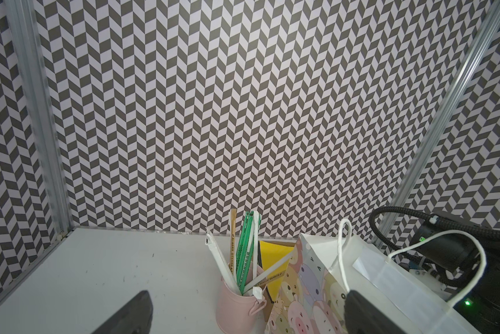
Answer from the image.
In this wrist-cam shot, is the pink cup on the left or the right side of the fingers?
left

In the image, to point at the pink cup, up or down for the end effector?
down

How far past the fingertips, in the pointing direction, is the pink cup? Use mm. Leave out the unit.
180

